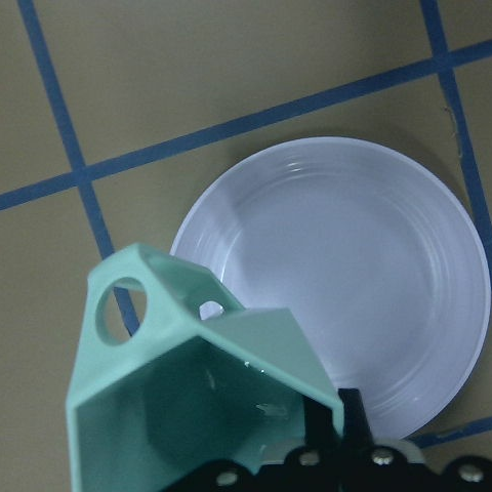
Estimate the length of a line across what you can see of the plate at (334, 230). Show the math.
True size: about 19.1 cm
Edge pixels: (242, 161), (473, 366)
Apparent size = sqrt((473 - 242)^2 + (366 - 161)^2) = 309 px
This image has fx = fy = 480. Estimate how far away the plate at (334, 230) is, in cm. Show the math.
Distance = focal length * true size / apparent size = 480 * 19.1 / 309 = 29.7 cm
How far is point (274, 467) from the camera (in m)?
0.11
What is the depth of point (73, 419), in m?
0.14
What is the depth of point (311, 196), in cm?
30.5
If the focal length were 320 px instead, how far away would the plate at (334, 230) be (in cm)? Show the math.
Distance = focal length * true size / apparent size = 320 * 19.1 / 309 = 19.8 cm
